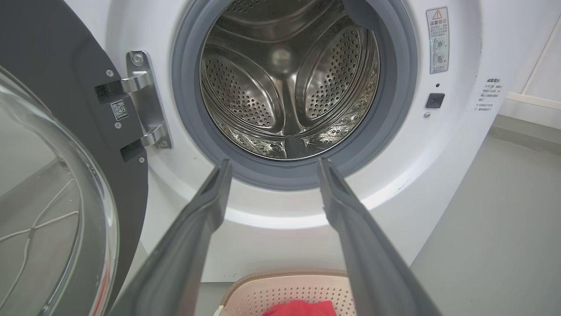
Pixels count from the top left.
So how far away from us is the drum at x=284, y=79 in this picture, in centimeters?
67.6 centimeters
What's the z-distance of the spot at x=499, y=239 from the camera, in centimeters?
65.0 centimeters
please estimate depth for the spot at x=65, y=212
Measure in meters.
0.202 meters
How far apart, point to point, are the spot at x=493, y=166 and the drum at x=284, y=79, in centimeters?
106.3 centimeters
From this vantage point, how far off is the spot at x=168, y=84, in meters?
0.300 meters
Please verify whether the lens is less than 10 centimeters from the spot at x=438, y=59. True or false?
false
